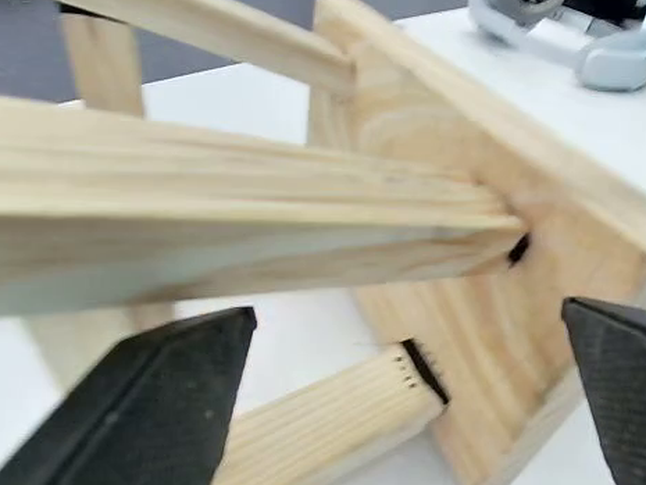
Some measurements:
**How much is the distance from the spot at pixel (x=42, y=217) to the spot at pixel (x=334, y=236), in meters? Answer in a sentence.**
The spot at pixel (x=334, y=236) lies at a distance from the spot at pixel (x=42, y=217) of about 0.049 m.

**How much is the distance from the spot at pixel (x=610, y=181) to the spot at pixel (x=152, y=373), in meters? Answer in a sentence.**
The spot at pixel (x=152, y=373) lies at a distance from the spot at pixel (x=610, y=181) of about 0.128 m.

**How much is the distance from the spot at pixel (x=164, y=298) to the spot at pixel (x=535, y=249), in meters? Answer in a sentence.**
The spot at pixel (x=535, y=249) lies at a distance from the spot at pixel (x=164, y=298) of about 0.100 m.

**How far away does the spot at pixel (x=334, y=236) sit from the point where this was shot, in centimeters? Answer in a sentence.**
The spot at pixel (x=334, y=236) appears at a camera distance of 9.3 cm.

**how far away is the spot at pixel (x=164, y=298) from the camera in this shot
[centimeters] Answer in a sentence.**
The distance between the lens and the spot at pixel (x=164, y=298) is 8.5 cm.

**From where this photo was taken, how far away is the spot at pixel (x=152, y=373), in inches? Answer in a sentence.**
In camera coordinates, the spot at pixel (x=152, y=373) has a depth of 2.5 in.

